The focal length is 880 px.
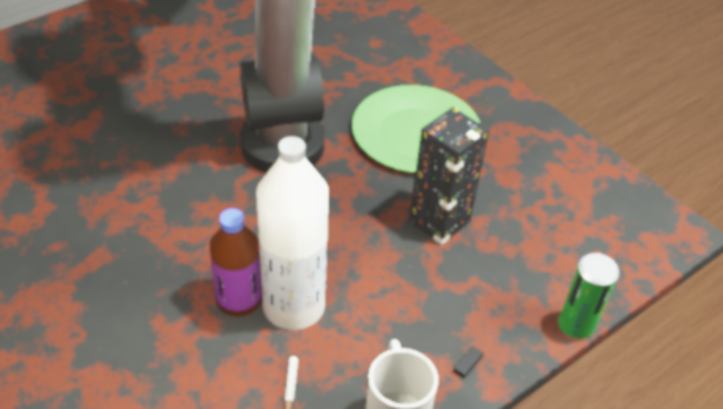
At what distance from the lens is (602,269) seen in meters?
1.17

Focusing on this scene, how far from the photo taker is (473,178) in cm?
130.9

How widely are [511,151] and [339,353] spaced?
1.676 feet

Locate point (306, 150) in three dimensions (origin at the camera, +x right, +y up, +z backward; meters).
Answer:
(-0.089, 0.088, -1.443)

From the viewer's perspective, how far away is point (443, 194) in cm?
129.1

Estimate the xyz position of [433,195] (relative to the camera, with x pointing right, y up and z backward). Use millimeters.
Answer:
(108, 13, -1309)

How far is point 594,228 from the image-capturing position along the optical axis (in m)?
1.40

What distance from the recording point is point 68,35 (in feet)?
5.50

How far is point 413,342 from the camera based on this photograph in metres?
1.24

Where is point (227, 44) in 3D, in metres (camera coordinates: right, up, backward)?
(-0.253, 0.302, -1.682)

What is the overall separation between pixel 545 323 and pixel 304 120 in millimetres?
485

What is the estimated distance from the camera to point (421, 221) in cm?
136.6

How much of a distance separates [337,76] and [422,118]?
190 millimetres

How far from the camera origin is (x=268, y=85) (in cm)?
133.8

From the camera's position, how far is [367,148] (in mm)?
1480
